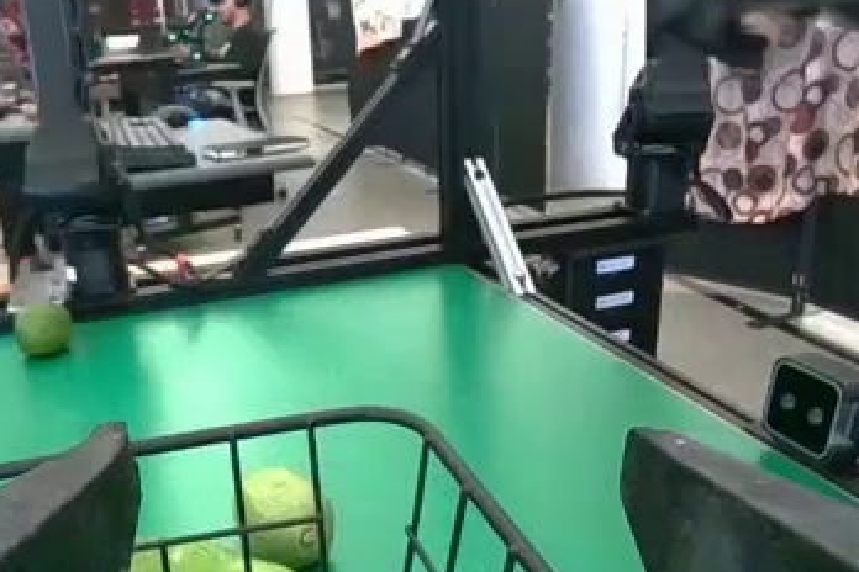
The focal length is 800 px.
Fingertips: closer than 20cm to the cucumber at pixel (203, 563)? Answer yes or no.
no
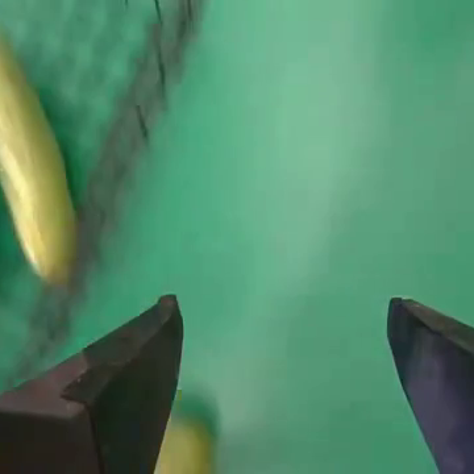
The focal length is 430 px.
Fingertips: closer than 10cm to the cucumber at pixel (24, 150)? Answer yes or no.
no
